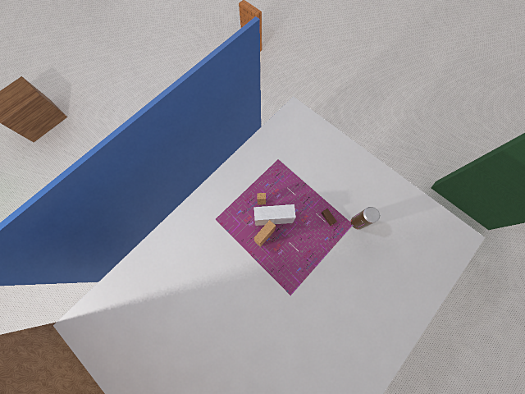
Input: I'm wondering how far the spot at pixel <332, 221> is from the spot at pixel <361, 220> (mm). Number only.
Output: 106
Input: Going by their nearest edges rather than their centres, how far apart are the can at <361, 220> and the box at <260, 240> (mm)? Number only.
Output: 284
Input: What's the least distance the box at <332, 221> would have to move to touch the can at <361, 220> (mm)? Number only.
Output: 56
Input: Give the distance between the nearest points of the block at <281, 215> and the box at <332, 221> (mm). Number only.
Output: 110
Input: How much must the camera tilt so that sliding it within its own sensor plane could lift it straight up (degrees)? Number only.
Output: 73
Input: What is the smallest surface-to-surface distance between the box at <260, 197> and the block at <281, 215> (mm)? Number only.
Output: 33
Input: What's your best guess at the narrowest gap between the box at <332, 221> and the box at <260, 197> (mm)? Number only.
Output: 211
